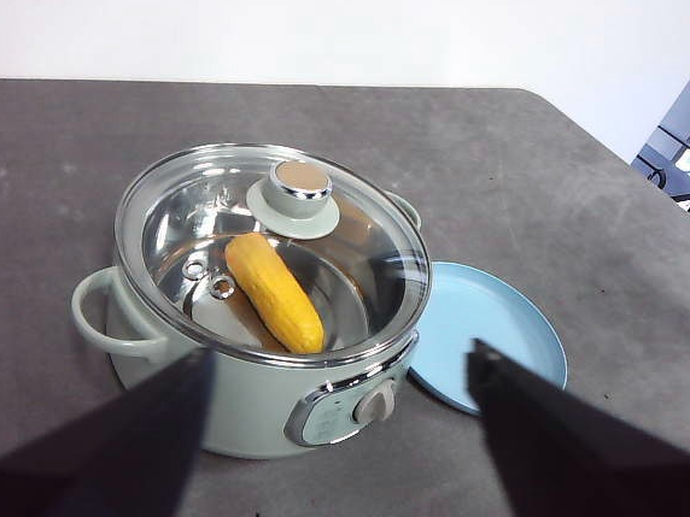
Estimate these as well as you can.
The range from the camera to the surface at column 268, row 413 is 36.6 centimetres.
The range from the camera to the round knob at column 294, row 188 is 37.9 centimetres.
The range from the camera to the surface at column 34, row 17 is 67.3 centimetres.
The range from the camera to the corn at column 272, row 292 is 45.6 centimetres.
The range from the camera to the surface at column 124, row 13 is 71.7 centimetres.
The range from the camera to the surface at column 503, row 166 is 90.1 centimetres.
